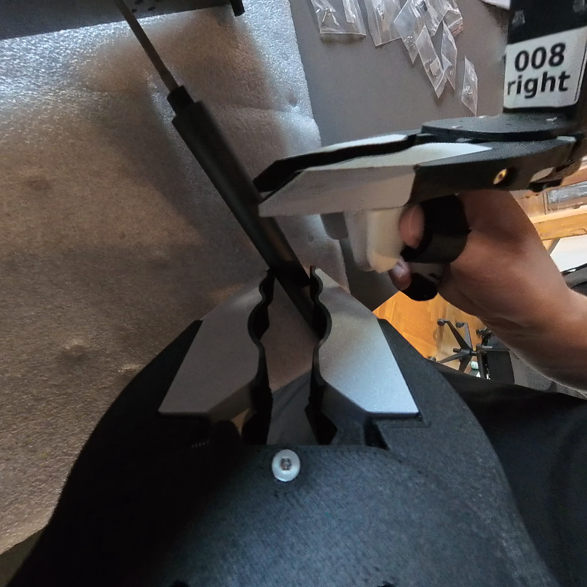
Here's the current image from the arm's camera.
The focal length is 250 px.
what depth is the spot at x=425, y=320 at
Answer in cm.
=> 218.2 centimeters
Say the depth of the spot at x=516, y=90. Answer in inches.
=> 5.4 inches
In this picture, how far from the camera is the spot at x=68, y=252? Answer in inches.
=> 4.0 inches
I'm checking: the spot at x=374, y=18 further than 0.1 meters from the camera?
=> Yep
